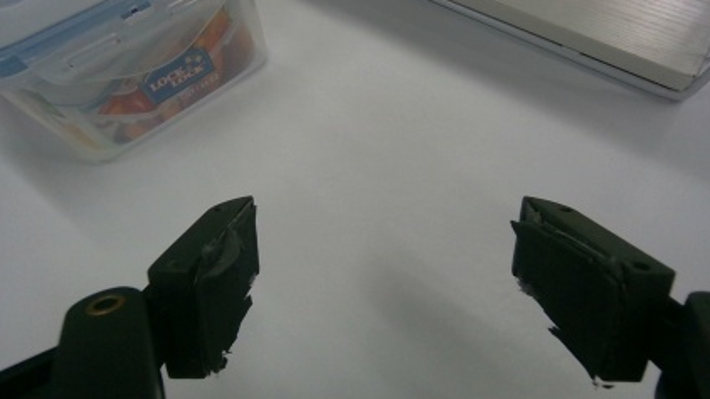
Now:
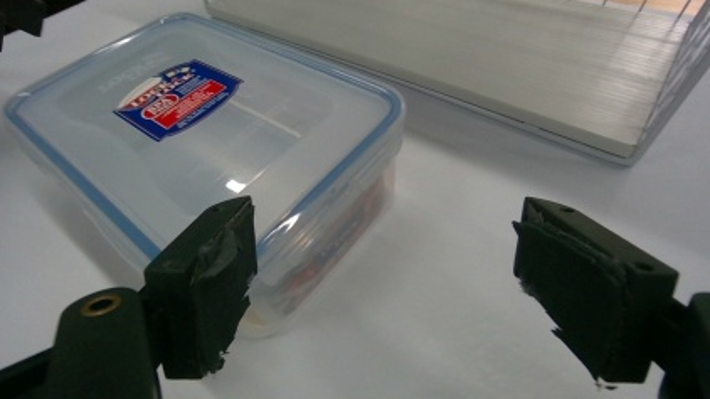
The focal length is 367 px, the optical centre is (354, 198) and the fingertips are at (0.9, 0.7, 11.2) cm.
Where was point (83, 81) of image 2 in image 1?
out of view
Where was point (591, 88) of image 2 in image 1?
[644, 5]
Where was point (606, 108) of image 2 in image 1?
[662, 30]
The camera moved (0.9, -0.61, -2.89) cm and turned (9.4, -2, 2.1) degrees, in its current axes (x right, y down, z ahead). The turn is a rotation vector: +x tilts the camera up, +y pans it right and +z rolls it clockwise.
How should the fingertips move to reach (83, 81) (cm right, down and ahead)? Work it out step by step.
In image 1: out of view, so can't triangulate
Depth by eye ≈ 19.9 cm
Right of the camera ≈ -14.9 cm
Down from the camera ≈ -6.4 cm
Offset = (right, down, depth) - fingertips = (-14.9, -6.4, 19.9) - (0.9, 0.7, 11.2) = (-15.8, -7.1, 8.7) cm
Would closing now pinch that exact spot? no
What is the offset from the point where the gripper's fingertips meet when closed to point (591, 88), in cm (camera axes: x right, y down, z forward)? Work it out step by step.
In image 1: (644, 5)
Lens distortion: small
With the camera's turn undone = (644, 5) rotated by (-9.4, 2, -2.1) degrees = (638, 62)
Disparity in x = 638 - 591 = 47 px
Pixels from centre = 638 - 354 = 284 px
Depth = (focal length * move right - pixels from centre * move ahead) / disparity = (367 * 0.9 - 284 * (-2.89)) / 47 = (330.3 - (-820.76)) / 47 = 1151.06 / 47 = 24.5 cm
Right of the camera ≈ 16.0 cm
Down from the camera ≈ -7.4 cm
Offset = (right, down, depth) - fingertips = (16.0, -7.4, 24.5) - (0.9, 0.7, 11.2) = (15.1, -8.1, 13.3) cm
Would closing now pinch that exact spot? no
